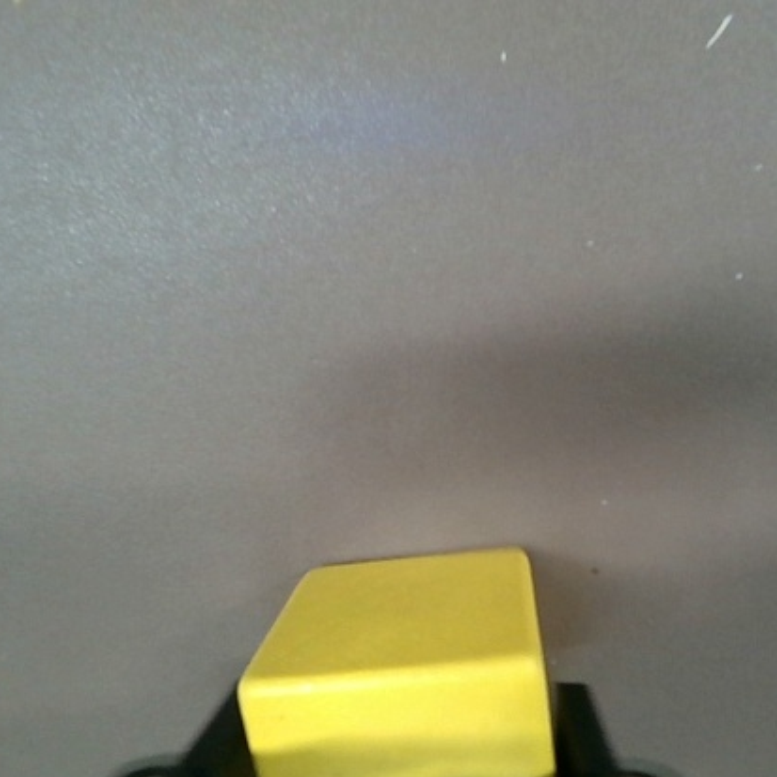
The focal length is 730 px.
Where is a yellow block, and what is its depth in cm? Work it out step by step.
Position in the image: (396, 691)
Edges: (253, 749), (549, 722)
Span in the image = sqrt((549 - 253)^2 + (749 - 722)^2) = 297 px
True span: about 4.7 cm
Depth = focal length * true span / span in the image = 730 * 4.7 / 297 = 11.6 cm
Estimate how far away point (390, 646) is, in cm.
12.2
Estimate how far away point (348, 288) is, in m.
0.144
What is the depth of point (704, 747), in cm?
16.6
